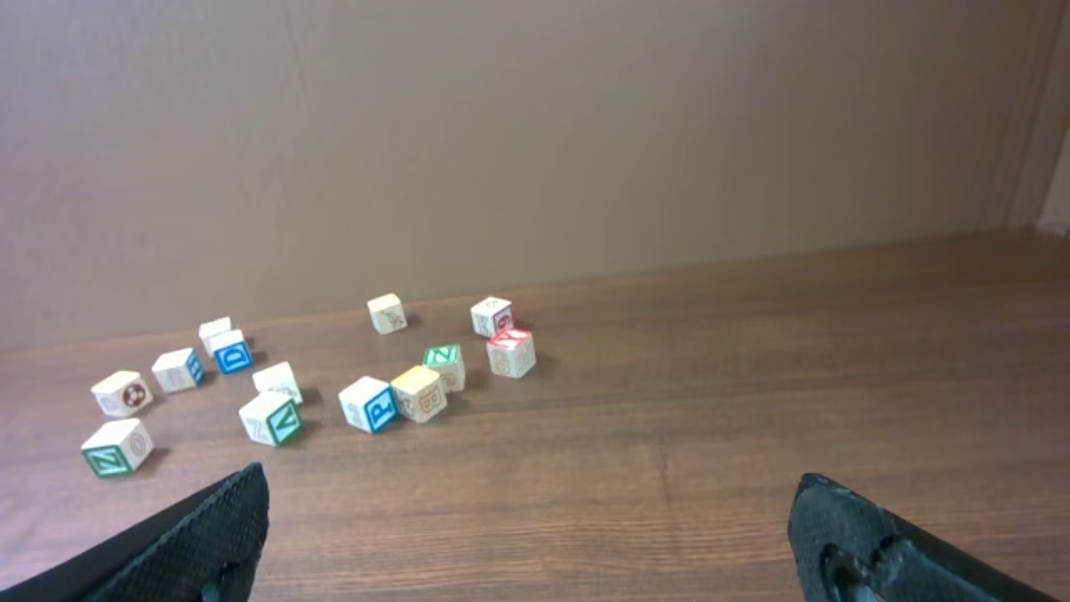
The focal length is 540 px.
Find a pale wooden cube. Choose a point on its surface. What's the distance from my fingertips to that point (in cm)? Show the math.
Where the fingertips would meet: pixel (528, 499), depth ≈ 9.5 cm
Pale wooden cube: pixel (117, 448), depth ≈ 41.2 cm
Ahead = object depth − fingertip depth = 41.2 − 9.5 = 31.7 cm
Right of the fingertips ≈ -31.6 cm
Down from the fingertips ≈ 8.0 cm
Total distance = √(ahead² + right² + down²) = √(31.7² + (-31.6)² + 8.0²) = 45.5 cm
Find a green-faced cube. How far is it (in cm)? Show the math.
Location: (270, 415)
Opposite edges: (259, 394), (284, 444)
Apparent size = √((284 − 259)² + (444 − 394)²) = 56 px
Physical size ≈ 4.5 cm
Depth = focal length × physical size ÷ apparent size = 540 × 4.5 ÷ 56 = 43.4 cm
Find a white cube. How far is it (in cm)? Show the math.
Location: (365, 398)
Opposite edges: (349, 384), (387, 422)
Apparent size = √((387 − 349)² + (422 − 384)²) = 54 px
Physical size ≈ 4.3 cm
Depth = focal length × physical size ÷ apparent size = 540 × 4.3 ÷ 54 = 43.0 cm
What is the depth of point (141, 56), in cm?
53.7
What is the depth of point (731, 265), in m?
0.61
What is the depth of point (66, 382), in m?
0.58
